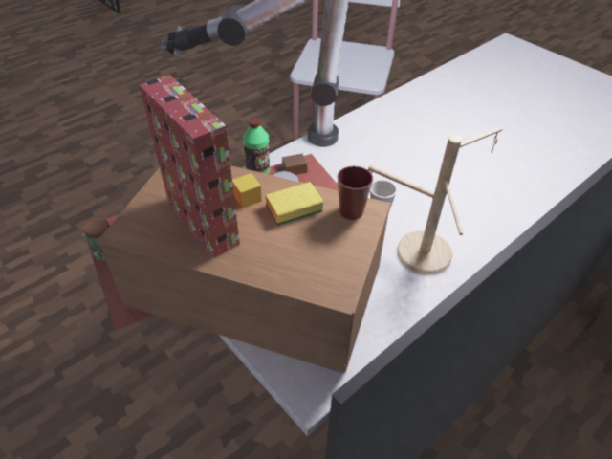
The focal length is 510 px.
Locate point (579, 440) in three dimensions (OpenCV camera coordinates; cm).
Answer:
(89.5, 68.9, 168.1)

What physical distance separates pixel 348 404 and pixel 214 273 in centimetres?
35.1

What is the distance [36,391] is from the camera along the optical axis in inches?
69.91

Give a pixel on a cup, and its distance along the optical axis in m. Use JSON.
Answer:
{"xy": [353, 197], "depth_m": 1.003}

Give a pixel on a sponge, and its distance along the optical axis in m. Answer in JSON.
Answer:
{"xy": [294, 203], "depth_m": 1.048}

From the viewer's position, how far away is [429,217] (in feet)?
3.87

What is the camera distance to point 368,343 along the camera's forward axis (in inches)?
43.35

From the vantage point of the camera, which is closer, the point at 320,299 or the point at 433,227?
the point at 320,299

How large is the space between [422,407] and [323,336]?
0.38 m

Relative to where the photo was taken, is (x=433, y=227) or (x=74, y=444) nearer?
(x=433, y=227)

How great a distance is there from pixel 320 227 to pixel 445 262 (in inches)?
14.73

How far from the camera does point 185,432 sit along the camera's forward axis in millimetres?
1683

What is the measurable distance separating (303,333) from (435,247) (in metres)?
0.46

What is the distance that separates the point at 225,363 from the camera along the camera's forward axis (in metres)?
1.86

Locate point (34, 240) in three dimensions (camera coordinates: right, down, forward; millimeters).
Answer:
(-1191, 48, 2262)

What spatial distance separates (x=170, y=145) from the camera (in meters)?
0.89

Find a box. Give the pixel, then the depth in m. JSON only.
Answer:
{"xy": [193, 163], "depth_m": 0.831}

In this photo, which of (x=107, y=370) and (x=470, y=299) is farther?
(x=107, y=370)

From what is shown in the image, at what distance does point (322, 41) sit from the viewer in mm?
1363

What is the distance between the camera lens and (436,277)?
4.029 feet

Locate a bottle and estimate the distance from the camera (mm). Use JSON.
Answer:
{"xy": [256, 147], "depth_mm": 1398}
